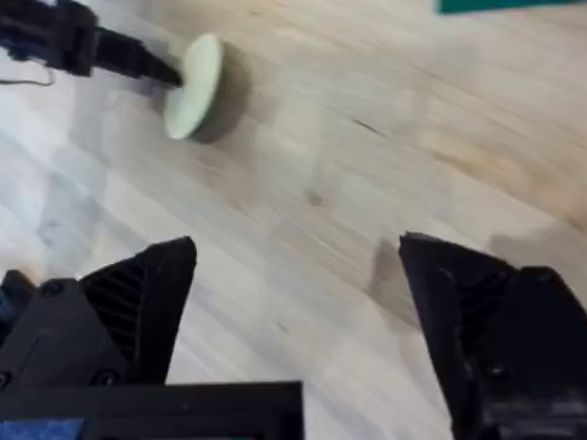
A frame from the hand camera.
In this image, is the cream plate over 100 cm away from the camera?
nope
